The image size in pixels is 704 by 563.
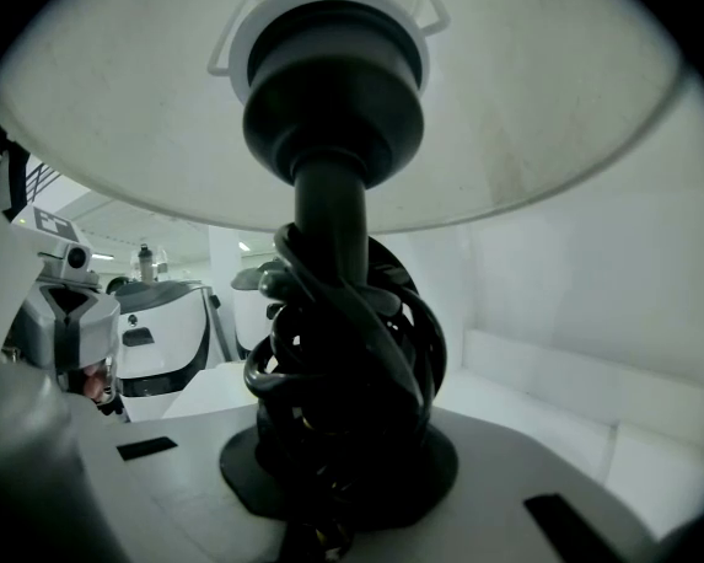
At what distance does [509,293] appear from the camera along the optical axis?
24.5 cm

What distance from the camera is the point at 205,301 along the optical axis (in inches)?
34.57

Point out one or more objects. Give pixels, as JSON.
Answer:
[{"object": "black cord", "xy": [364, 344]}, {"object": "shade", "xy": [544, 110]}]

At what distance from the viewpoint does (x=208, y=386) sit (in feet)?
1.053

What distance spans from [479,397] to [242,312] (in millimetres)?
906

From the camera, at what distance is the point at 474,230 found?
296 millimetres

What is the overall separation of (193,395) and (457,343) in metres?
0.552

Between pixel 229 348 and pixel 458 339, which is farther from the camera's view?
pixel 229 348

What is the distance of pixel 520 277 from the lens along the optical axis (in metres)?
0.226

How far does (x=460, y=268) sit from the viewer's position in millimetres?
306

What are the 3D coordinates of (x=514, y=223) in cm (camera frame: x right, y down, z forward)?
(24.5, -9.1, 22.5)

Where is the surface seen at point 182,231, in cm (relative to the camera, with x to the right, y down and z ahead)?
(-291.0, -89.4, 248.1)

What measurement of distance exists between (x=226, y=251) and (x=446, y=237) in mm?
1574

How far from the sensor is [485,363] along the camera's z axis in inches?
10.53

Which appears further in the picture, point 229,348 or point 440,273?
point 229,348

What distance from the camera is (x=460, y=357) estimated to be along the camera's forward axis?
311mm

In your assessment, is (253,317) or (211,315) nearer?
(253,317)

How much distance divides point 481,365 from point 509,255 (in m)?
0.195
